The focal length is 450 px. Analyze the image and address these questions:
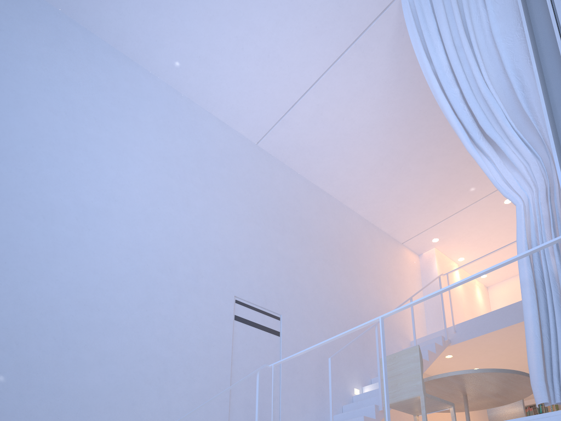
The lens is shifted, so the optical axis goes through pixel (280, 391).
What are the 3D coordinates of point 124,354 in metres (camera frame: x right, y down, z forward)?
(-0.76, -0.18, 2.19)

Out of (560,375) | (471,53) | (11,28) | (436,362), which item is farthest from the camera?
(436,362)

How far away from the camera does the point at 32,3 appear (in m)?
2.31

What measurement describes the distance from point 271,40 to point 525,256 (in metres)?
2.12

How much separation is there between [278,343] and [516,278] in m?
3.23

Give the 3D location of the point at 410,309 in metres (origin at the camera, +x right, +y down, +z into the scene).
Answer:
(1.17, -0.74, 4.07)

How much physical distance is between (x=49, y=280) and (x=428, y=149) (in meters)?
2.72

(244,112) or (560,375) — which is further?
(244,112)

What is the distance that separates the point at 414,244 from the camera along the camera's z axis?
14.0ft

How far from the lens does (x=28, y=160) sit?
2105mm

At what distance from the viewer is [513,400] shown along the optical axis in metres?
2.21

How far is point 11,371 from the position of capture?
1.85 metres

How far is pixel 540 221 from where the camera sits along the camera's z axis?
1.49 meters

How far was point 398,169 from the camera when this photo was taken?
3419mm

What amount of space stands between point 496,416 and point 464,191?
2.13 metres

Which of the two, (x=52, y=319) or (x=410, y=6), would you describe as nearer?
(x=52, y=319)

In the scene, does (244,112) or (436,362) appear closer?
(244,112)

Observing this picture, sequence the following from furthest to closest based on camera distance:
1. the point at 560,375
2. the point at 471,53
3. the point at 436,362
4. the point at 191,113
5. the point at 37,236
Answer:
the point at 436,362
the point at 191,113
the point at 37,236
the point at 471,53
the point at 560,375

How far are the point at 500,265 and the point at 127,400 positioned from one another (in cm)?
165

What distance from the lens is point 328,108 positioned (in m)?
2.94

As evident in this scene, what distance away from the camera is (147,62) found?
267 cm

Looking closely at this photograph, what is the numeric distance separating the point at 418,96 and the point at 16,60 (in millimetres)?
2271

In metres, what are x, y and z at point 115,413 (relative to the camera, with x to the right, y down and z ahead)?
(-0.76, 0.10, 2.09)
